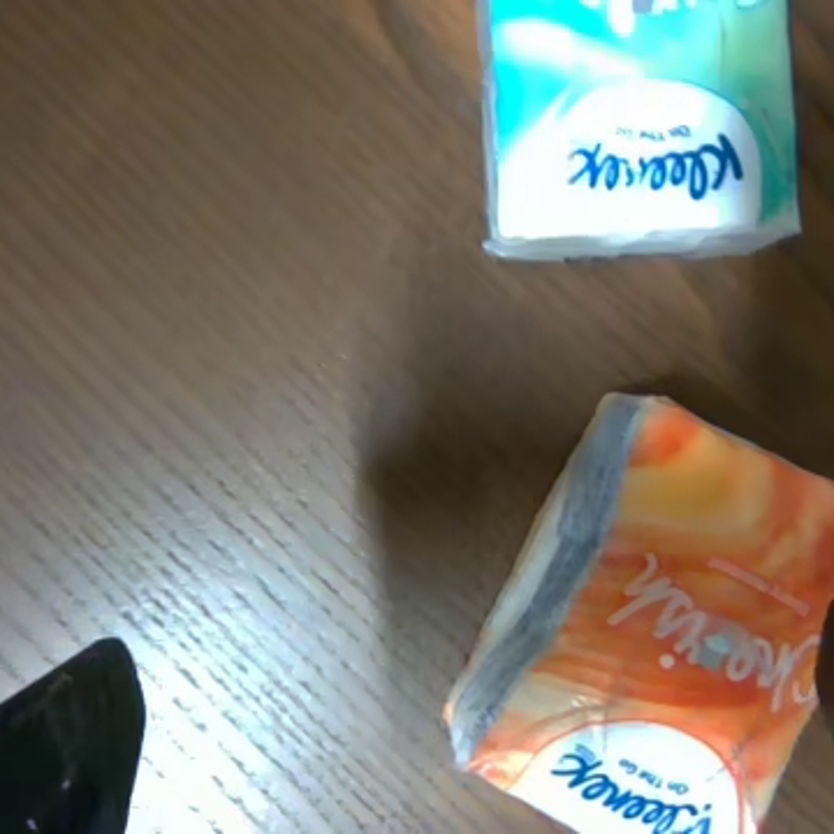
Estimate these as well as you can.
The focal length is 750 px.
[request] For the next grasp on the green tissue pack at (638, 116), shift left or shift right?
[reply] right
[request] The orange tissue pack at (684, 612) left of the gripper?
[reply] no
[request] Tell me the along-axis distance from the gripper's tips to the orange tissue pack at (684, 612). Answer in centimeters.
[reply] 2.4 cm
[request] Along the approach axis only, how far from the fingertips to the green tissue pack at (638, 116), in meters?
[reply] 0.061 m
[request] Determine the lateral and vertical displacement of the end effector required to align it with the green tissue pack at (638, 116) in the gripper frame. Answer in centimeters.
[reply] right by 3.0 cm, up by 6.4 cm
